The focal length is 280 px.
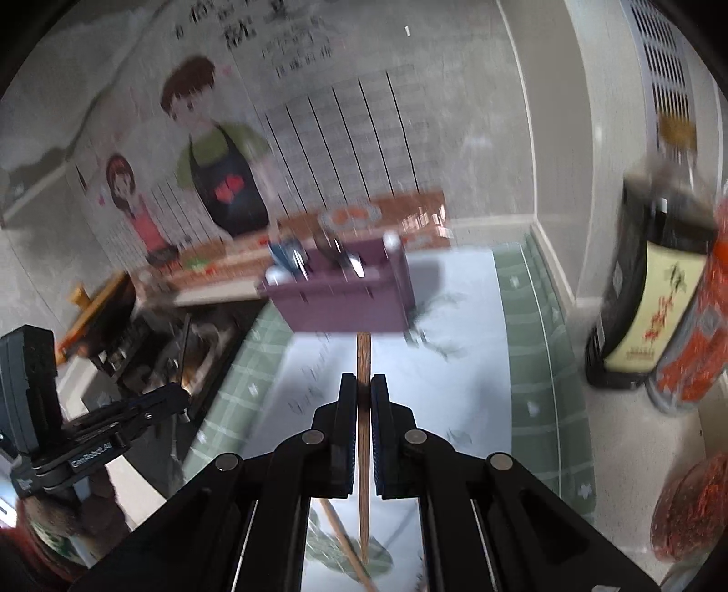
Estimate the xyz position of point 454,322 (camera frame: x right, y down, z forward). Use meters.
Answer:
(0.117, 0.017, 0.345)

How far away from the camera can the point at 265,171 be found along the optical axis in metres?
0.43

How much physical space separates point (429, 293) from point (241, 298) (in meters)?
0.39

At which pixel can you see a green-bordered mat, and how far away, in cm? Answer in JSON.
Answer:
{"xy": [523, 364], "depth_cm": 26.9}

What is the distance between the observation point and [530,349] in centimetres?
27.5

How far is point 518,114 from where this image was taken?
10.66 inches

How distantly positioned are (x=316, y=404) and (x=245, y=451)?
0.11 meters

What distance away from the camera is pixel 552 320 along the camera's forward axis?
26.6 cm

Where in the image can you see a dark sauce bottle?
(645, 291)

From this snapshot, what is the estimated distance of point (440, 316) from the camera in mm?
361

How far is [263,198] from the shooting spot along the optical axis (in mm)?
478

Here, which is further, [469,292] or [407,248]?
[407,248]

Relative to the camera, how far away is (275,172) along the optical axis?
43.3 centimetres

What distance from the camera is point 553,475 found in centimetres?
17.2

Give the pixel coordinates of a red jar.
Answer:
(701,337)

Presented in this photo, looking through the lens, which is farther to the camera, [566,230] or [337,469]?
[566,230]

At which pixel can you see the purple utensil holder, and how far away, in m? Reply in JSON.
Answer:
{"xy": [350, 305], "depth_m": 0.342}

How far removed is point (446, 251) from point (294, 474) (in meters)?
0.44

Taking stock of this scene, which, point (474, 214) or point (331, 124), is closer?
point (331, 124)

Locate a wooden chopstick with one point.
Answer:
(362,432)

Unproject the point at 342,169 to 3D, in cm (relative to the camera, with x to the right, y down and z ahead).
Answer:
(-3.2, -22.3, 40.7)

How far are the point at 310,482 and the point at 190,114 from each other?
1.972ft
